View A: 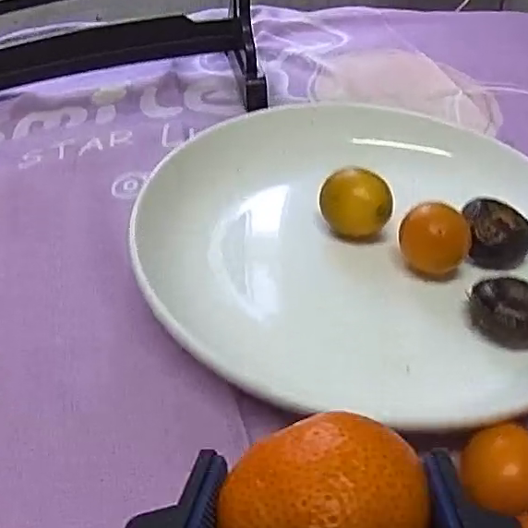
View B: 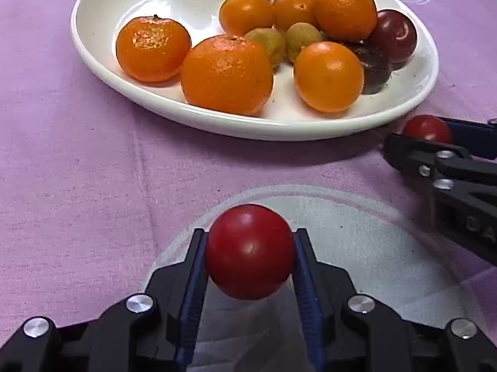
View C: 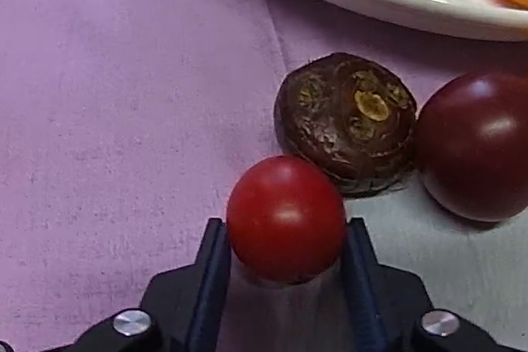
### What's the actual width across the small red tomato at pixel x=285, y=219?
2.8 cm

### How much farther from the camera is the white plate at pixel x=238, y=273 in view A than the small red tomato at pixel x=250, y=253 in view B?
18.5 cm

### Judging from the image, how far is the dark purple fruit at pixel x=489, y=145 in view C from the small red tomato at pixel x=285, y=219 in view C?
5.2 cm

